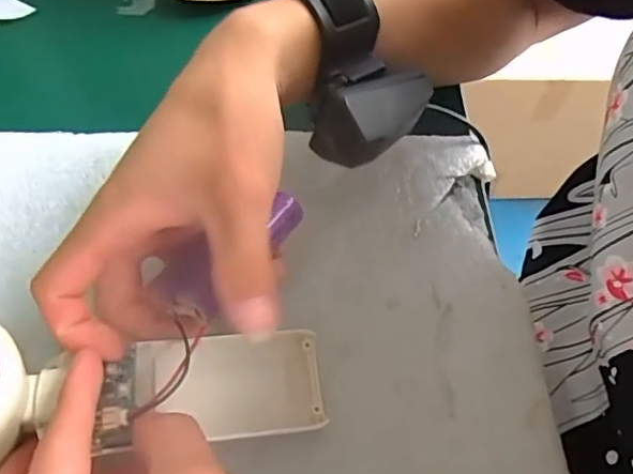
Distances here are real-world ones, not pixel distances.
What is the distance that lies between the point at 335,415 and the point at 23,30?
31.3 cm

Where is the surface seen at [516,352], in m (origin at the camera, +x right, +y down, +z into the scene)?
(0.091, 0.052, 0.277)

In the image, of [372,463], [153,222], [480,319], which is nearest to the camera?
[153,222]

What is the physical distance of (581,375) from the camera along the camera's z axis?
313 millimetres

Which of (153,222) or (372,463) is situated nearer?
(153,222)

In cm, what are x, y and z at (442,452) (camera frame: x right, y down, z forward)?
(5.2, 8.8, 25.2)

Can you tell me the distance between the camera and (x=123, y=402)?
0.780 feet

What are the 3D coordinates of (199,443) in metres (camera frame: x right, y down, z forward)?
(-0.038, 0.067, 0.205)

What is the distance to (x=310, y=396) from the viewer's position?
254 millimetres

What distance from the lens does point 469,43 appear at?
33.9 centimetres

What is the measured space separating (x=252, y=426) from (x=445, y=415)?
0.081 m

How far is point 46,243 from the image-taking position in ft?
0.997

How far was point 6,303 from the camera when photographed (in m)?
0.290

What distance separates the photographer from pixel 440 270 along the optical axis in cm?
29.9

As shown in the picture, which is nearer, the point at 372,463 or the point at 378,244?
the point at 372,463

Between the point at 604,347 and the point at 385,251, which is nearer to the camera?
the point at 604,347

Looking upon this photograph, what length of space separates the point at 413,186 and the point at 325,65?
8.6cm

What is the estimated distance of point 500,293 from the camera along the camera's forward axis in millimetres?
293

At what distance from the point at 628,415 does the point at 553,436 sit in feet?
0.101

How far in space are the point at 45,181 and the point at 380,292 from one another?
0.586 ft

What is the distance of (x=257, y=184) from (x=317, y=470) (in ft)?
0.384

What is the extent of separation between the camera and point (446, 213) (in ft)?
1.050

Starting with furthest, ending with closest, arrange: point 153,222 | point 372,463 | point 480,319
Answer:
point 480,319, point 372,463, point 153,222
